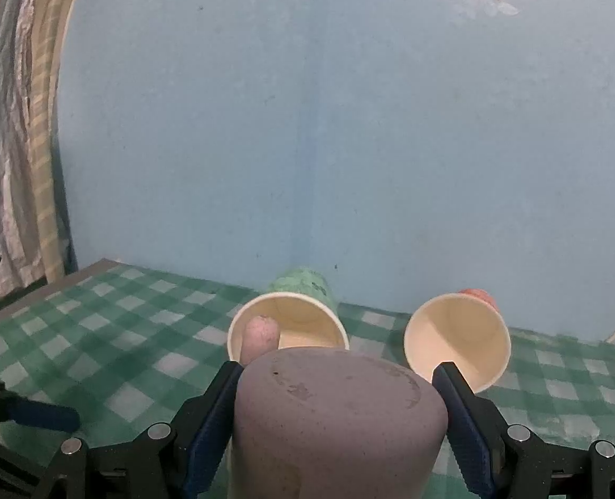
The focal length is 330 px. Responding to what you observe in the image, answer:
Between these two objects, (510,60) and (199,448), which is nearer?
(199,448)

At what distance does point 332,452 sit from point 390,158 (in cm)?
30.2

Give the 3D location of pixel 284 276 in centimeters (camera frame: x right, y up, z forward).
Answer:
(-2.0, -2.3, 27.9)

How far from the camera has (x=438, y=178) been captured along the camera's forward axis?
0.309m

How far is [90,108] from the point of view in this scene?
1.437 feet

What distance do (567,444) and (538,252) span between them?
0.207 metres

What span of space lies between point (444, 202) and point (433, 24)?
199 millimetres

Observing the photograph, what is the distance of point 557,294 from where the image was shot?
0.290 metres

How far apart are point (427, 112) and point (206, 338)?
311 millimetres

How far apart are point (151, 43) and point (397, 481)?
0.543m

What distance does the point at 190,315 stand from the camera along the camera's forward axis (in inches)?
13.04

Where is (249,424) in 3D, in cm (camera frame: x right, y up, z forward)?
(-1.7, -4.6, 7.7)

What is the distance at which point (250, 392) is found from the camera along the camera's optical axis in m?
0.084

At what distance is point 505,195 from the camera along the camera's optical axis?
0.289m

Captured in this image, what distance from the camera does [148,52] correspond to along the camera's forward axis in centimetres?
37.6

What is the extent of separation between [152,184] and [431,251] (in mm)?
380

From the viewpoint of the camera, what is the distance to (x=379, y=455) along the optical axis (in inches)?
2.55

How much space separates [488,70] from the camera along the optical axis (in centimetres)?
25.9

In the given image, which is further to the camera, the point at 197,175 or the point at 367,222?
the point at 197,175

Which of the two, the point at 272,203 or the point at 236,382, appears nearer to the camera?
the point at 236,382

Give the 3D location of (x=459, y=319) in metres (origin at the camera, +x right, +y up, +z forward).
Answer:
(0.129, -0.058, 0.252)

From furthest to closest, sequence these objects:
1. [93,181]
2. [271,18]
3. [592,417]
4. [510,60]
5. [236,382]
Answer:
[93,181] → [271,18] → [510,60] → [592,417] → [236,382]

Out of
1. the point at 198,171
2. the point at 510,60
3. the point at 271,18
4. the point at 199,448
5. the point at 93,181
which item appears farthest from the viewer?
the point at 93,181
